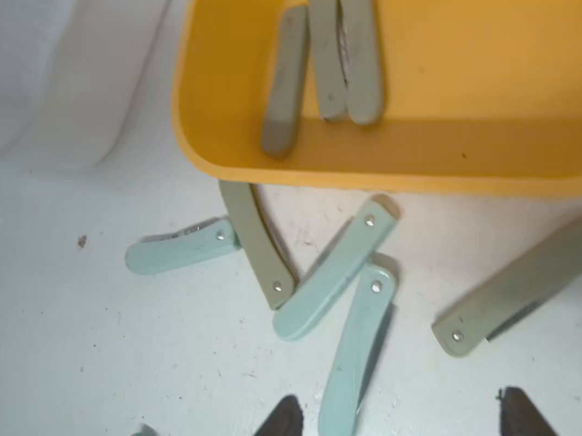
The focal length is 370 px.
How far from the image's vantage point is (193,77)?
9.01 inches

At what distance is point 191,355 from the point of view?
26.6 cm

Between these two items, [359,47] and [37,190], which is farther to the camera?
[37,190]

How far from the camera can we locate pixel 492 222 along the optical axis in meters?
0.178

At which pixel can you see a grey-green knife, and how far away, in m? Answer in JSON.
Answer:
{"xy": [526, 286], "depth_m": 0.164}

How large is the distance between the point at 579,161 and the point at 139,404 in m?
0.307

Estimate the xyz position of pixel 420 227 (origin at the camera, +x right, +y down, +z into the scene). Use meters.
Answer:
(0.074, 0.005, 0.197)

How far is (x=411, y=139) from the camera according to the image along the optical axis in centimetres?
20.3

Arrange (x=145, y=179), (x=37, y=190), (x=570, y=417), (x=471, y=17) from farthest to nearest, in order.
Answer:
(x=37, y=190), (x=145, y=179), (x=471, y=17), (x=570, y=417)

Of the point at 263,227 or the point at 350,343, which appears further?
the point at 263,227

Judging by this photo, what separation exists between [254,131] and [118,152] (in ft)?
0.472

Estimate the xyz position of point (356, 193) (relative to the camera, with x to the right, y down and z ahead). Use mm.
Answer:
(41, -14, 219)

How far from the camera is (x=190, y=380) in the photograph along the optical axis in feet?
0.864

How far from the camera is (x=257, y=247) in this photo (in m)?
0.244

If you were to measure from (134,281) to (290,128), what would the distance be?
161mm

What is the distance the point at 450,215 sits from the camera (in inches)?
7.46

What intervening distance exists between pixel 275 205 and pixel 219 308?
0.244 feet

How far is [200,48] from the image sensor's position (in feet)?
0.759

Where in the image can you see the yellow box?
(452, 179)
